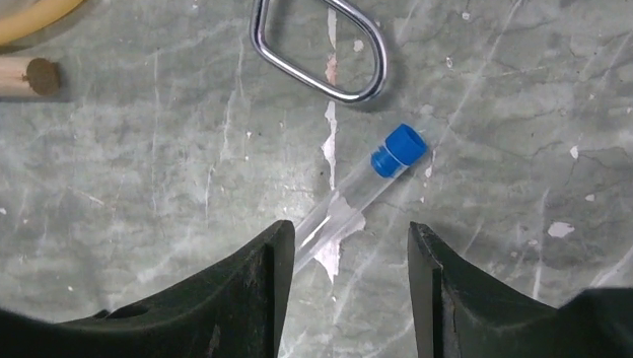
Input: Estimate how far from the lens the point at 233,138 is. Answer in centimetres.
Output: 17.0 cm
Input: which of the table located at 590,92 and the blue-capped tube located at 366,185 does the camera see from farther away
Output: the blue-capped tube
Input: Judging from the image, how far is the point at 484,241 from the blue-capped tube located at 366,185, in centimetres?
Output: 4.9 cm
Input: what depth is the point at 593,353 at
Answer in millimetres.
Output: 31 mm
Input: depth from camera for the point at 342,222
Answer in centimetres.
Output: 17.0 cm
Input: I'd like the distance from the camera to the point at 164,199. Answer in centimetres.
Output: 18.7 cm
